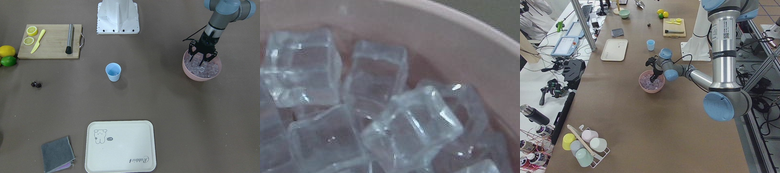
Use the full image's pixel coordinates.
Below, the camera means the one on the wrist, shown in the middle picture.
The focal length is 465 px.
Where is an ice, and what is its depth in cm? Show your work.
Location: (336, 150)
Edge pixels: (293, 156), (353, 132)
Span in the image = sqrt((353 - 293)^2 + (156 - 132)^2) = 65 px
Physical span ≈ 2.3 cm
Depth = focal length * physical span / span in the image = 465 * 2.3 / 65 = 16.5 cm
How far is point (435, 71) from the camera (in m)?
0.169
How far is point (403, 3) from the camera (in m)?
0.138
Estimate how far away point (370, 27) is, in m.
0.158
